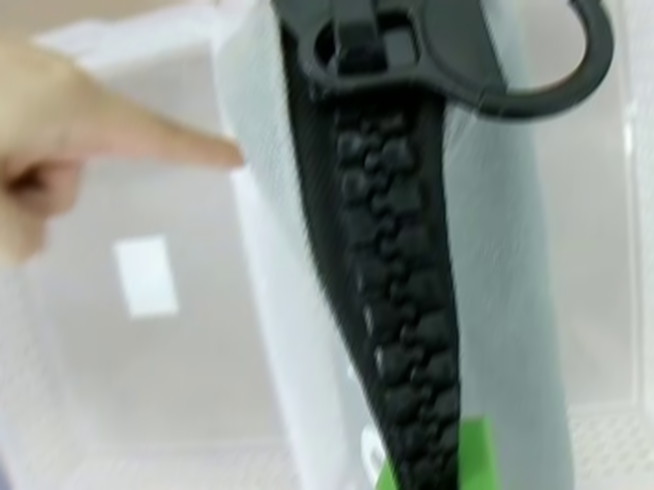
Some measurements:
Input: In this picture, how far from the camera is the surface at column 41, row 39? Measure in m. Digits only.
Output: 0.325
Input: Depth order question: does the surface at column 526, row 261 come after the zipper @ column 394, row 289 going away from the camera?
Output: Yes
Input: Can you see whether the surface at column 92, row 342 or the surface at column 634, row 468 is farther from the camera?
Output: surface at column 92, row 342
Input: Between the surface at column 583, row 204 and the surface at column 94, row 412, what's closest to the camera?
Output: surface at column 583, row 204
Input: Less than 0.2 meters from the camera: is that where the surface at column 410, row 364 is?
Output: Yes
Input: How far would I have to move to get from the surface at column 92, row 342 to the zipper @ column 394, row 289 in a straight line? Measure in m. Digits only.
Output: 0.377
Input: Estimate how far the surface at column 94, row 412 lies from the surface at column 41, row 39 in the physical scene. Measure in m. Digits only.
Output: 0.265
